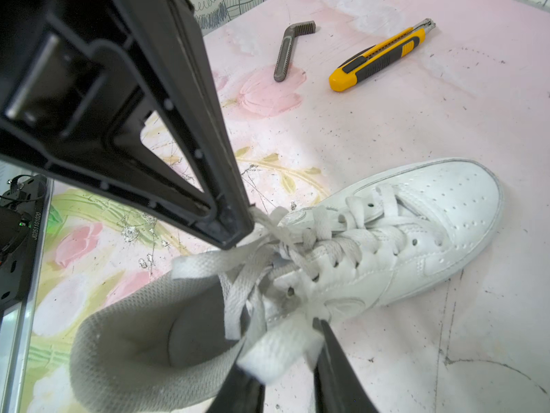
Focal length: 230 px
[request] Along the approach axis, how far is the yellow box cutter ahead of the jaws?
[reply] 0.278 m
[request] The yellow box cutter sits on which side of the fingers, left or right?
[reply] right
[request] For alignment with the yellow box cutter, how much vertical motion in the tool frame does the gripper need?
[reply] up by 0.111 m
